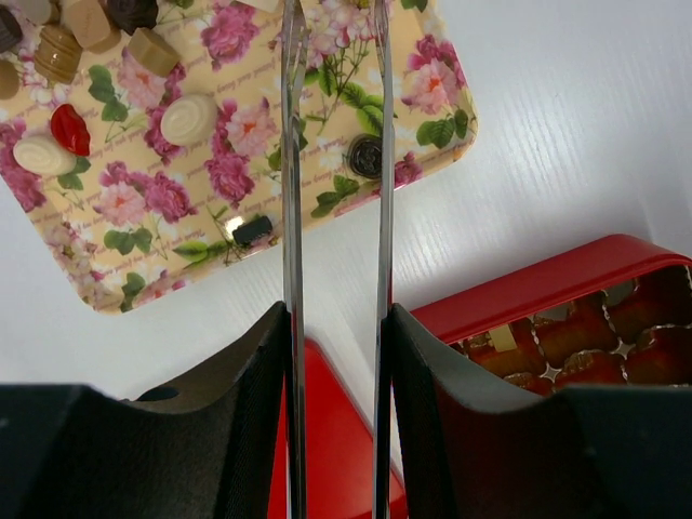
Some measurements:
[request] What is the distance between pixel (310,403) and the flowered tray @ (131,271), measured point to point (centimeters)? Digits only.
[reply] 16.6
[request] What is the distance between pixel (214,109) and pixel (129,372), measured point to point (centimeters)? Digits only.
[reply] 21.6
[request] What is the distance between pixel (443,361) and pixel (614,333), measured point to point (centimeters)? Digits only.
[reply] 21.8
[request] What is the distance between pixel (235,171) and pixel (310,484), measured point to point (centimeters)? Digits only.
[reply] 25.9
[request] From this vantage point, how far off is the flowered tray @ (131,271) (centimeters)? Digits only.
[reply] 30.7
